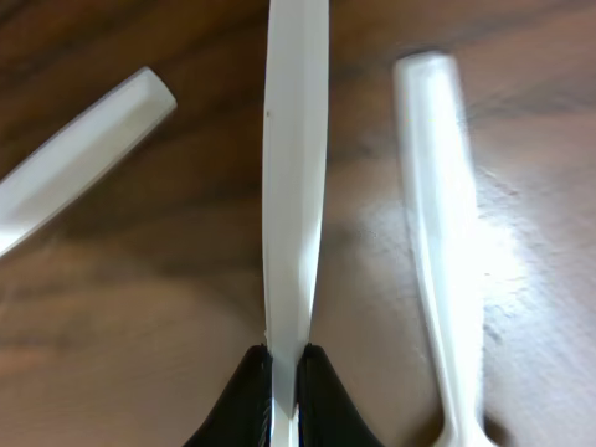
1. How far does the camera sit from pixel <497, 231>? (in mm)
roughly 88 mm
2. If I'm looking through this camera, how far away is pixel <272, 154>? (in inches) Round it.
roughly 3 in
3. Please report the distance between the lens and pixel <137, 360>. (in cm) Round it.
roughly 11 cm
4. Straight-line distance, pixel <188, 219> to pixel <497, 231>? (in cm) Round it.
roughly 7 cm
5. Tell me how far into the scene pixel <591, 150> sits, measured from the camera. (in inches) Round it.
roughly 3 in
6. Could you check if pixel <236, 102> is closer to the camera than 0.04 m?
no
